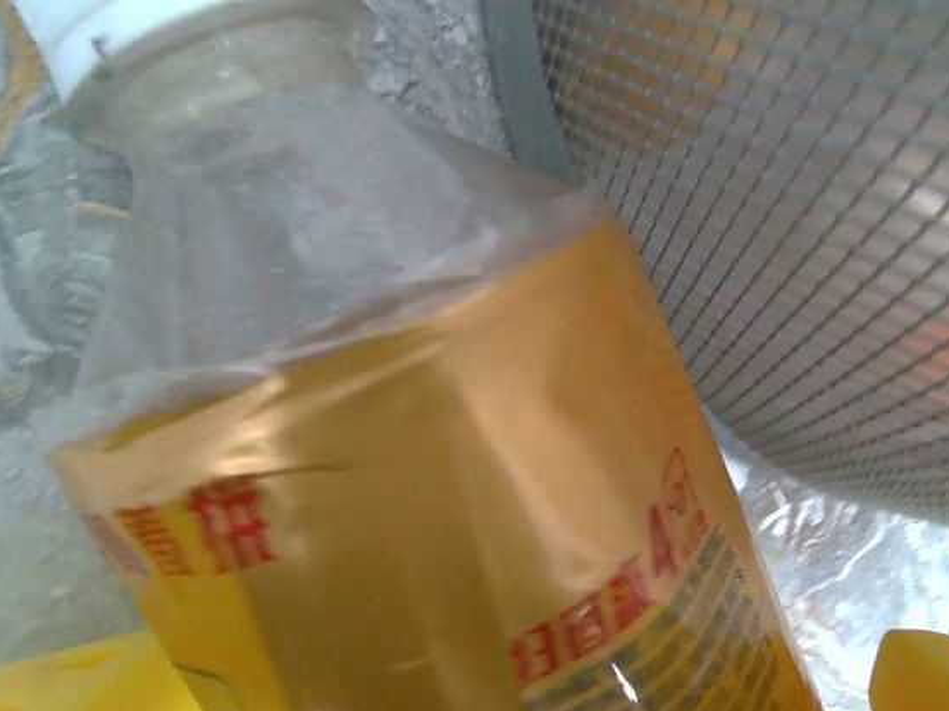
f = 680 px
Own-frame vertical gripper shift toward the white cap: Up.
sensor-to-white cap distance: 54 mm.
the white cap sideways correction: Left by 37 mm.
